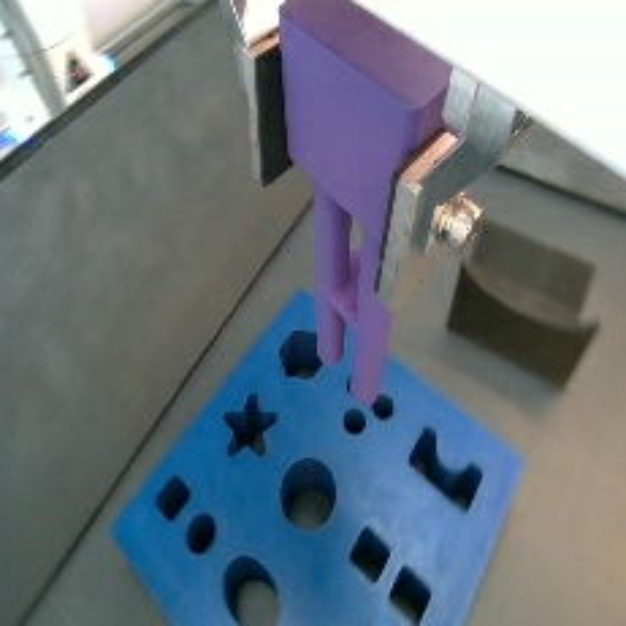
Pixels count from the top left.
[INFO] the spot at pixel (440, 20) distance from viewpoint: 73 millimeters
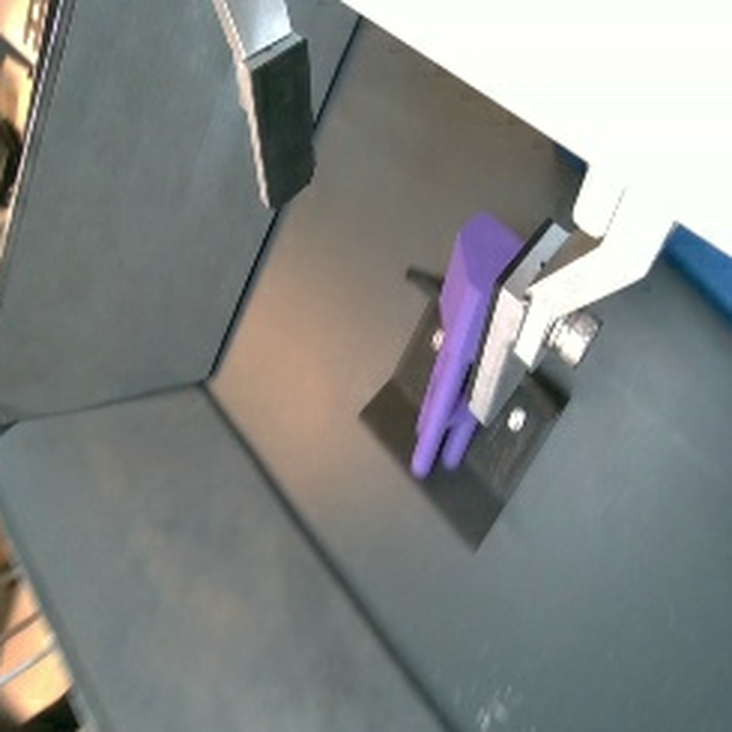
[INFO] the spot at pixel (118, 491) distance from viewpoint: 459 millimeters
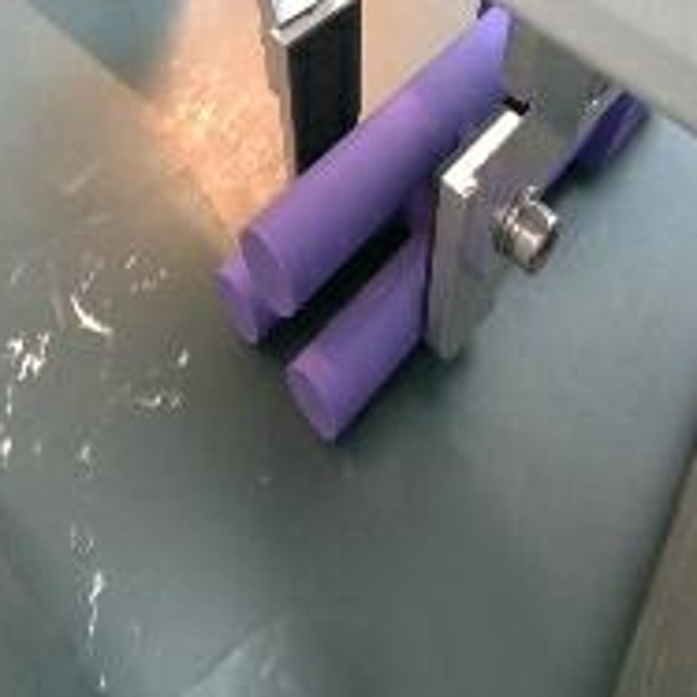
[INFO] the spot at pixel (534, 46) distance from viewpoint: 108 millimeters
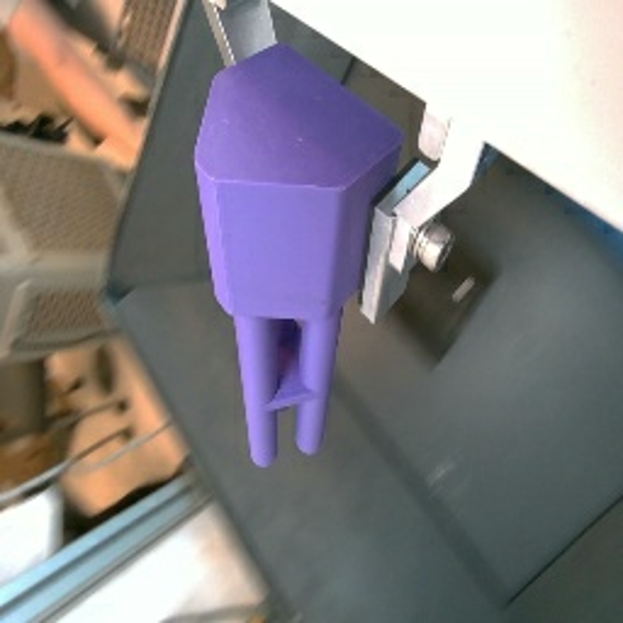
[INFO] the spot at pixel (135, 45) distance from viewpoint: 853 millimeters
